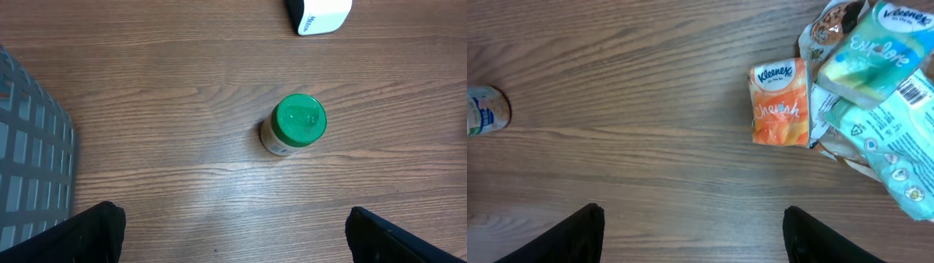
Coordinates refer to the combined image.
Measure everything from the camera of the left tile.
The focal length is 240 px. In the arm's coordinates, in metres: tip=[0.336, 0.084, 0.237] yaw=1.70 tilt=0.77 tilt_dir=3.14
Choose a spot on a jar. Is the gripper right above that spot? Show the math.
Jar: at (295, 124)
Spot straight below the gripper: (210, 209)
Error right in the image: about 0.096 m
Error up in the image: about 0.100 m
Image right, in the arm's axes = (cos(yaw), sin(yaw)) = (cos(1.70), sin(1.70)) = (-0.129, 0.992)
Image up, in the arm's axes = (-sin(yaw), cos(yaw)) = (-0.992, -0.129)
Move = error right * image right + error up * image up = 0.096 * (-0.129, 0.992) + 0.100 * (-0.992, -0.129) = (-0.112, 0.082) m
Goal = tip + move = (0.336, 0.084) + (-0.112, 0.082) = (0.224, 0.166) m
Length of the move = sqrt((-0.112)^2 + 0.082^2) = 0.139 m
Lined up (within 0.02 m)? 0.139 >= 0.02, so no
